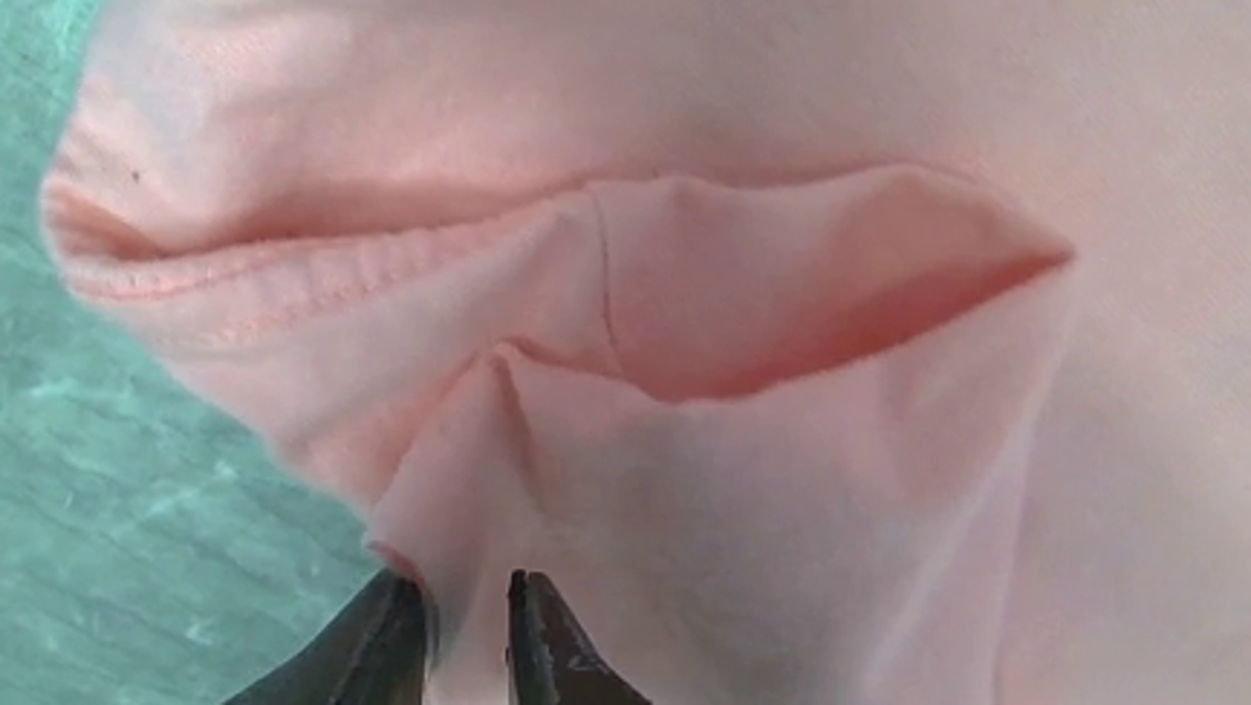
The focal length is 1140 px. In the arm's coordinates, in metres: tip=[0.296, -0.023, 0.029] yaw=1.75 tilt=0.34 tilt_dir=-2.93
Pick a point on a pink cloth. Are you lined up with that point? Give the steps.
Pink cloth: pixel (613, 148)
Going straight down, the gripper lands at: (471, 532)
Offset right in the picture ≈ 0.018 m
Offset up in the picture ≈ 0.053 m
Picture right, in the arm's axes = (cos(yaw), sin(yaw)) = (cos(1.75), sin(1.75)) = (-0.178, 0.984)
Picture up, in the arm's axes = (-sin(yaw), cos(yaw)) = (-0.984, -0.178)
Move = offset right × picture right + offset up × picture up = 0.018 × (-0.178, 0.984) + 0.053 × (-0.984, -0.178) = (-0.055, 0.008) m
Goal = tip + move = (0.296, -0.023) + (-0.055, 0.008) = (0.241, -0.015) m
Length of the move = √((-0.055)² + 0.008²) = 0.056 m
Lined up (within 0.02 m)? 0.056 ≥ 0.02, so no
